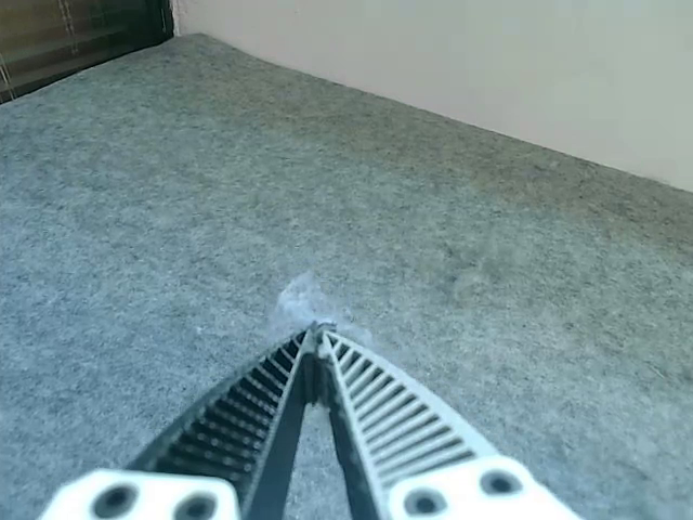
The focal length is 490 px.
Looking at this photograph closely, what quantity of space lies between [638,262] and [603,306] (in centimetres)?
6.0

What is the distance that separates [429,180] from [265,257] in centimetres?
15.6

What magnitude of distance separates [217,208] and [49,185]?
123 mm

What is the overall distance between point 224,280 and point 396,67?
0.292 m

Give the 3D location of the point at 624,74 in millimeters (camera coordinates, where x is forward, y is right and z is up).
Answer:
(390, 221, 148)

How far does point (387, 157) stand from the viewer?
1.358 ft

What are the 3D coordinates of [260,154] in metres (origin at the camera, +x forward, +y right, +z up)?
(0.403, -0.071, 0.087)

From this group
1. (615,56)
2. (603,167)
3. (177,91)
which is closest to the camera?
(615,56)

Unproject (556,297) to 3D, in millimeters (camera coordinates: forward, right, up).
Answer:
(310, 133, -24)

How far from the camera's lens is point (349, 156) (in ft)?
1.349

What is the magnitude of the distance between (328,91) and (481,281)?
0.916 ft

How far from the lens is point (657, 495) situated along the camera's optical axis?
22.3cm

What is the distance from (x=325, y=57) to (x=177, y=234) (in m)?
0.278

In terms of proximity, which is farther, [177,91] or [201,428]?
[177,91]

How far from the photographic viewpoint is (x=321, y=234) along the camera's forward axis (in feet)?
1.104

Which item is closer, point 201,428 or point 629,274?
point 201,428

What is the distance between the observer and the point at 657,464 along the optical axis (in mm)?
234

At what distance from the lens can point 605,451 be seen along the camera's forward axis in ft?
0.778

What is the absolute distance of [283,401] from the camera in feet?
0.338

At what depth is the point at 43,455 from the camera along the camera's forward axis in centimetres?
21.7

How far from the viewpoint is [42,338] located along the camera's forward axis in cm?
26.0

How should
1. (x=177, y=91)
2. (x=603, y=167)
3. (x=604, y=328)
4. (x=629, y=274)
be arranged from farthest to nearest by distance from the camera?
(x=177, y=91), (x=603, y=167), (x=629, y=274), (x=604, y=328)
